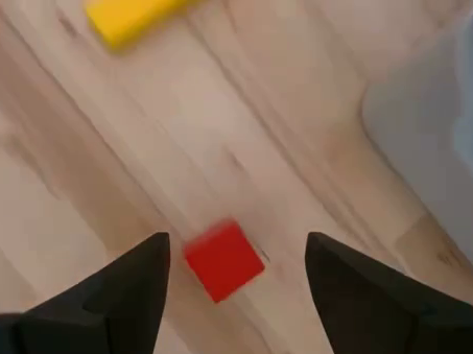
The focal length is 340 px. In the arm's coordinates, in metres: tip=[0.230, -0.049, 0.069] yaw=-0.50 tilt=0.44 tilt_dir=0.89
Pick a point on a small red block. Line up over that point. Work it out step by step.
Small red block: pixel (225, 259)
Where the gripper would land: (218, 236)
Gap right in the image ≈ 0.004 m
Gap up in the image ≈ -0.011 m
Image right, in the arm's axes = (cos(yaw), sin(yaw)) = (cos(-0.50), sin(-0.50)) = (0.878, -0.479)
Image up, in the arm's axes = (-sin(yaw), cos(yaw)) = (0.479, 0.878)
Move = gap right × image right + gap up × image up = 0.004 × (0.878, -0.479) + (-0.011) × (0.479, 0.878) = (-0.002, -0.012) m
Goal = tip + move = (0.230, -0.049) + (-0.002, -0.012) = (0.228, -0.061) m
Distance to move = √((-0.002)² + (-0.012)²) = 0.012 m
Lined up to begin with (within 0.02 m)? 0.012 < 0.02, so yes
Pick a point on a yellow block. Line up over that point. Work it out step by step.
Yellow block: pixel (136, 18)
Where the gripper would land: (218, 236)
Gap right in the image ≈ -0.043 m
Gap up in the image ≈ 0.111 m
Image right, in the arm's axes = (cos(yaw), sin(yaw)) = (cos(-0.50), sin(-0.50)) = (0.878, -0.479)
Image up, in the arm's axes = (-sin(yaw), cos(yaw)) = (0.479, 0.878)
Move = gap right × image right + gap up × image up = -0.043 × (0.878, -0.479) + 0.111 × (0.479, 0.878) = (0.015, 0.118) m
Goal = tip + move = (0.230, -0.049) + (0.015, 0.118) = (0.245, 0.069) m
Distance to move = √(0.015² + 0.118²) = 0.119 m
Lined up to begin with (within 0.02 m)? 0.119 ≥ 0.02, so no
